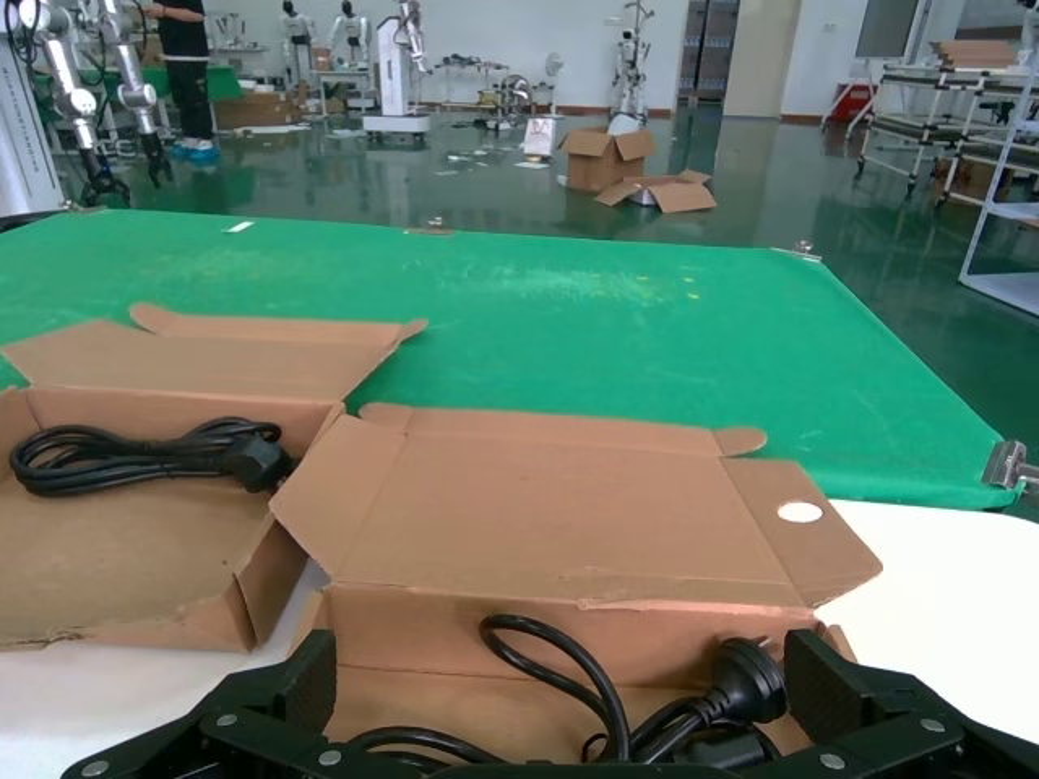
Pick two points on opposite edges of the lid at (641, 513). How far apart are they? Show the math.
Real span ≈ 31.4 cm
Endpoints: (282, 489), (847, 527)
Span in the image = √((847 - 282)² + (527 - 489)²) = 566 px
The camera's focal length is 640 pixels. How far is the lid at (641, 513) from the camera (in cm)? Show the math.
Depth = focal length × real span / span in the image = 640 × 31.4 / 566 = 35.5 cm
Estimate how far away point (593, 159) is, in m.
3.553
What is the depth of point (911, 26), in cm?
486.8
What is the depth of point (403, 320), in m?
0.674
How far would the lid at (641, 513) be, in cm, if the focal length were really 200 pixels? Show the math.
Depth = focal length × real span / span in the image = 200 × 31.4 / 566 = 11.1 cm
